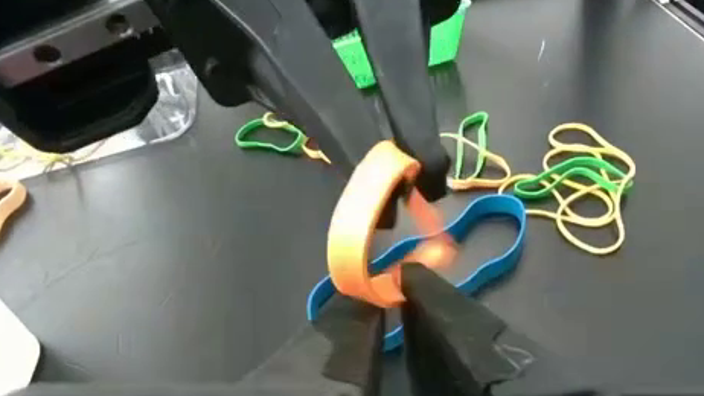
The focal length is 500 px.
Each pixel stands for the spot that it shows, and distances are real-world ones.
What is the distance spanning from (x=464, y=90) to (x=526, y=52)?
7.6cm

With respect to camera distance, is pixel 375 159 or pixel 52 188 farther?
pixel 52 188

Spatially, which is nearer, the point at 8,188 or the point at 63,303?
the point at 63,303

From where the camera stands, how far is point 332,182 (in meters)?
0.382

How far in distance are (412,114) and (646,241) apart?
267 mm

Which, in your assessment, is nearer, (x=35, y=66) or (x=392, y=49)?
(x=392, y=49)

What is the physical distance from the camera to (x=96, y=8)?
0.124m

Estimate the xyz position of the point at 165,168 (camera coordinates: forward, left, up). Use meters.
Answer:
(0.436, 0.166, 0.026)

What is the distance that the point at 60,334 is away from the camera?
0.331 metres

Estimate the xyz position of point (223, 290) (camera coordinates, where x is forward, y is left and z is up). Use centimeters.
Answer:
(33.1, 8.7, -6.2)

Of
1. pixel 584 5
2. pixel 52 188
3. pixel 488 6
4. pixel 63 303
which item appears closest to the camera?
pixel 63 303

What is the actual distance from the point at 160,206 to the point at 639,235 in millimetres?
347

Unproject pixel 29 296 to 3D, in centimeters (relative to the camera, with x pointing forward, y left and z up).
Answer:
(36.1, 24.0, -7.3)

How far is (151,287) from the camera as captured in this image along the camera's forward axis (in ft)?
1.129

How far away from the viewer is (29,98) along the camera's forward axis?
135 millimetres

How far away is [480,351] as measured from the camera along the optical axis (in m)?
0.066

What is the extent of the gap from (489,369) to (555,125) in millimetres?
353

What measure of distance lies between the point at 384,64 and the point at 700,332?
0.831ft

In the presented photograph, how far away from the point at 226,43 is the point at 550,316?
232 millimetres

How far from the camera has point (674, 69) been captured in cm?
39.4

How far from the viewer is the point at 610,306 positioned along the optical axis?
0.885 feet

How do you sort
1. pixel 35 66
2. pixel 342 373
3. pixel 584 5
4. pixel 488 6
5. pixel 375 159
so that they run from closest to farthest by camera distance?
pixel 342 373 < pixel 375 159 < pixel 35 66 < pixel 584 5 < pixel 488 6

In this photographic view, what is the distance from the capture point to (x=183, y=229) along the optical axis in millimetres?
379
